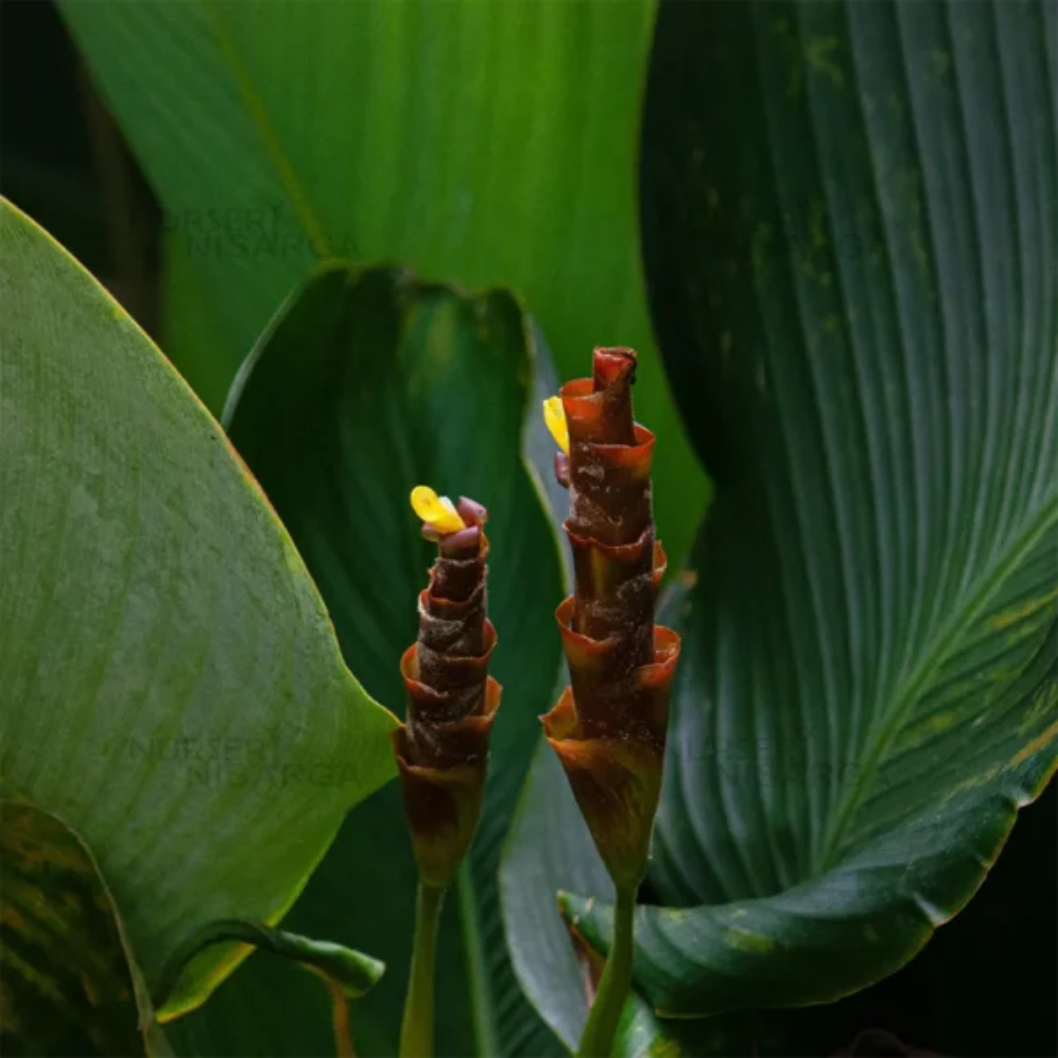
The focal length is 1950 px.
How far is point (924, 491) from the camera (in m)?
0.46
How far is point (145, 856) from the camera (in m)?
0.39
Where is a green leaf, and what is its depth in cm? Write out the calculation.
Pixel: (371, 559)
Endpoints: (392, 1051), (402, 274)
Size in pixels = √((402 − 392)² + (1051 − 274)²) = 777 px
True size ≈ 21.0 cm
Depth = focal length × true size / size in pixels = 1950 × 21.0 / 777 = 52.7 cm
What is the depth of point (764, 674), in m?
0.48
